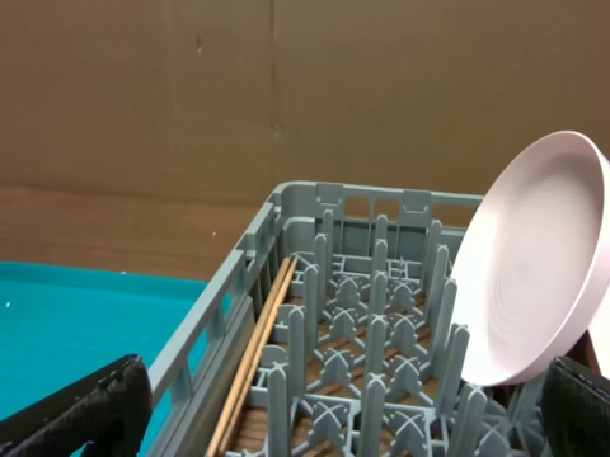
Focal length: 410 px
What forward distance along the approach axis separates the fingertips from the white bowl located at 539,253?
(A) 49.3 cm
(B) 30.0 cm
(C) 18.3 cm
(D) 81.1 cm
C
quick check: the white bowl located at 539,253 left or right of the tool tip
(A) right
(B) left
A
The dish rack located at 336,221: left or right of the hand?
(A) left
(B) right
A
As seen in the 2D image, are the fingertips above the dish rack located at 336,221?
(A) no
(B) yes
A
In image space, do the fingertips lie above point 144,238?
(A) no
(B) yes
A
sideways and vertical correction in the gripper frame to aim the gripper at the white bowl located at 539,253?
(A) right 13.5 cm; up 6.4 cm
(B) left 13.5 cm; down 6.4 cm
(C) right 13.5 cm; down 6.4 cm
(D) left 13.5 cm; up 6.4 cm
C
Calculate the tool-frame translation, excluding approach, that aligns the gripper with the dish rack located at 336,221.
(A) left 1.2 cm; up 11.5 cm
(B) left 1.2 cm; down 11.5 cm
B
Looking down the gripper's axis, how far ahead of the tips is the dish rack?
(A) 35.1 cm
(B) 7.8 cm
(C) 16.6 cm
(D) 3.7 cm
A
